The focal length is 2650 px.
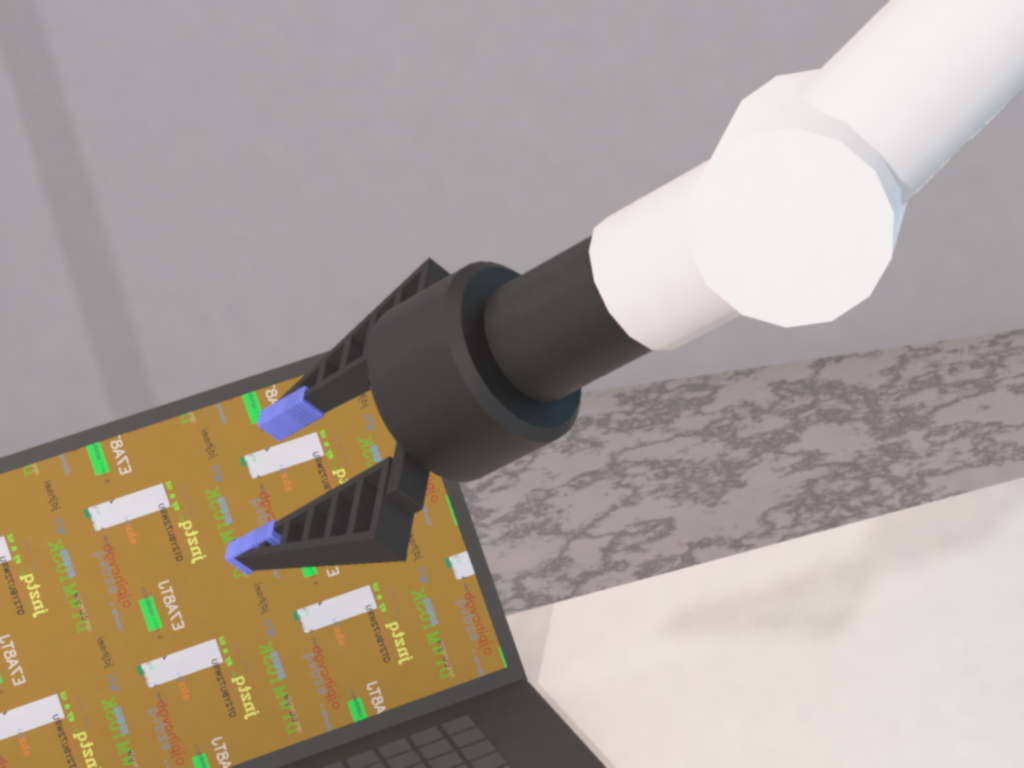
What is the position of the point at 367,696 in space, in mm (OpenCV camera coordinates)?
(-82, 177, 1496)

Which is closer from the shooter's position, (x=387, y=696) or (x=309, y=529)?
(x=309, y=529)

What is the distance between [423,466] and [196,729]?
599 millimetres

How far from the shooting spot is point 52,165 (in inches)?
169.42

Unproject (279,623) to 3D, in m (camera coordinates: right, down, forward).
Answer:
(-0.131, 0.135, 1.492)

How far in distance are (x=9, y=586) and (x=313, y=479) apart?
18.0cm

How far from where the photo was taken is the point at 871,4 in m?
3.900

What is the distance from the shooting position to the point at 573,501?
12.462ft

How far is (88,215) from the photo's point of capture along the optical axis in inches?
170.14

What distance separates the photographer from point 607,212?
411.4 centimetres

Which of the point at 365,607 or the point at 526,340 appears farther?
the point at 365,607

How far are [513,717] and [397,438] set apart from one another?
22.98 inches

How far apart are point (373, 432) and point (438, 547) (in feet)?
0.248

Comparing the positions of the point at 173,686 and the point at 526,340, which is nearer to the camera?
the point at 526,340

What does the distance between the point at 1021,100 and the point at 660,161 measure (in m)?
0.553

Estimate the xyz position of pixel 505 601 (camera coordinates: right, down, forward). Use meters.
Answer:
(-0.009, 0.289, 3.516)

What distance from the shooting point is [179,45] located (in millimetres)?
4175

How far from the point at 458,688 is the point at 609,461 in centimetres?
241.5

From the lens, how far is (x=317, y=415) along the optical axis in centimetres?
100.3

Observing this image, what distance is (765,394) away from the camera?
4027 millimetres

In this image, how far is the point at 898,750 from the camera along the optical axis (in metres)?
1.356
